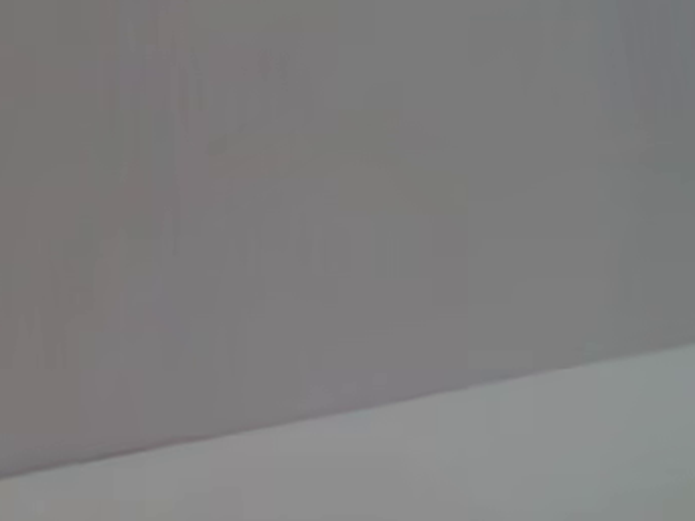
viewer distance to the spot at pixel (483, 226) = 55.2 centimetres.
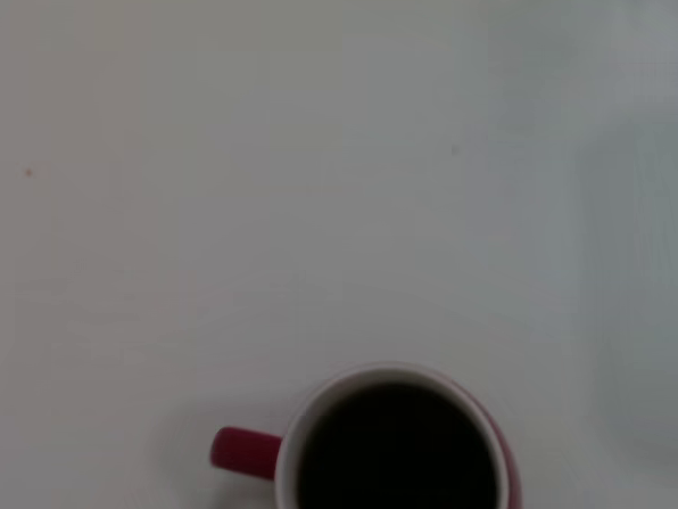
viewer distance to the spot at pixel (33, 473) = 35.6 centimetres.
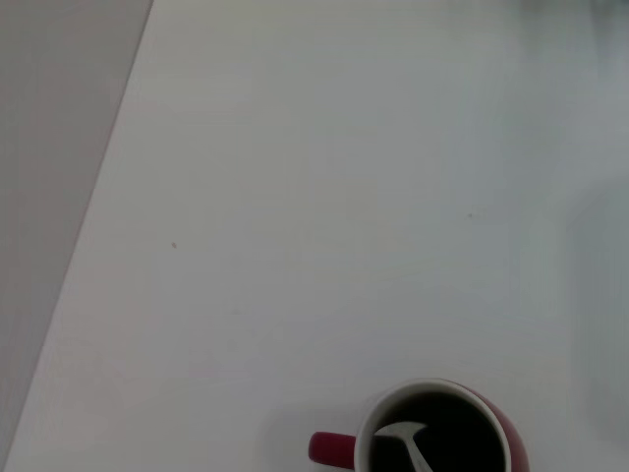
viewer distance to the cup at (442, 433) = 35.9 centimetres.
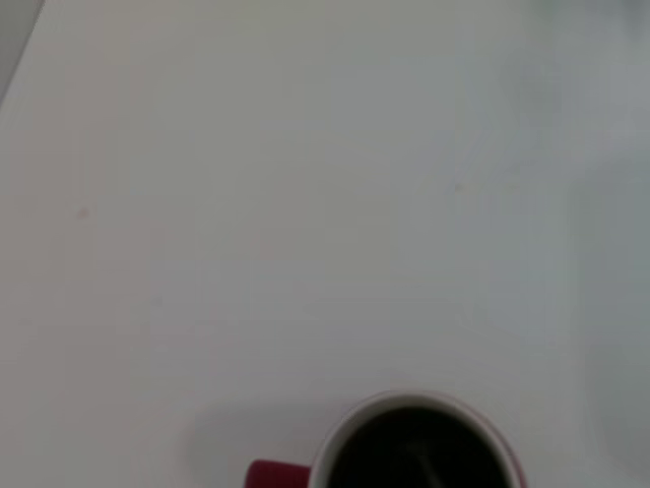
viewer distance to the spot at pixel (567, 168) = 36.8 centimetres.
